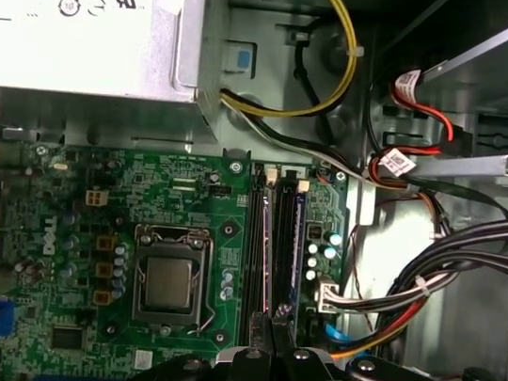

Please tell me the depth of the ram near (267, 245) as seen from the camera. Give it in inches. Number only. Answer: 10.0
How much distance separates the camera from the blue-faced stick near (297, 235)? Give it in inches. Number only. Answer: 9.5
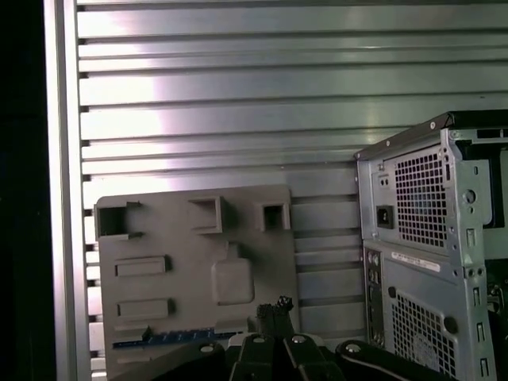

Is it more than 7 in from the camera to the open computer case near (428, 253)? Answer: Yes.
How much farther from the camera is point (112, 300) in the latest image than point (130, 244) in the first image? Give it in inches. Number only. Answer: 3.6
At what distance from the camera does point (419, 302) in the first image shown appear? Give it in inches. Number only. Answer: 8.4
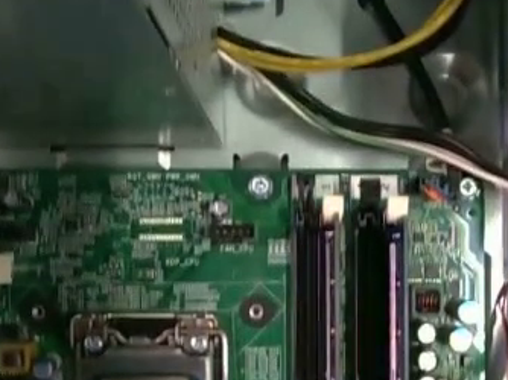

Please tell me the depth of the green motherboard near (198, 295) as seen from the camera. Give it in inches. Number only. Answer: 8.2
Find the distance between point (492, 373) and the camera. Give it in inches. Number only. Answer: 8.3
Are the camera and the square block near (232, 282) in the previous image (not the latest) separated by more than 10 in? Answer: No.
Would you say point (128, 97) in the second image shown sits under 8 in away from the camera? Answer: No.
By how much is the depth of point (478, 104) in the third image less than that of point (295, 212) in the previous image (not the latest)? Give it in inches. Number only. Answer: 5.7
